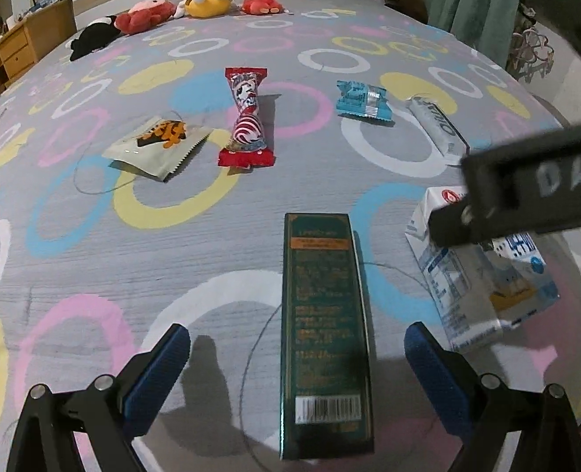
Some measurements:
Quick one: depth of the blue wrapper near (362, 100)? In cm, please. Digits only.
22.2
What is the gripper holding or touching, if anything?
The gripper doesn't appear to be holding anything; its fingers are open.
How far is the blue wrapper near (362, 100) away from the ringed bedspread near (79, 262)? In cm, please. Digits only.
26.1
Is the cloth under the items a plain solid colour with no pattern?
No, the cloth is patterned with colourful rings and ovals.
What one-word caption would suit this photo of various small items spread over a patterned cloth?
Assortment
Is the dark green box near (325, 332) at a shallower depth than the surface at (217, 99)?
Yes.
In three-dimensional space, how far apart are the surface at (381, 295) and the pale snack packet near (158, 147)? In cm, please. Digits only.
18.4
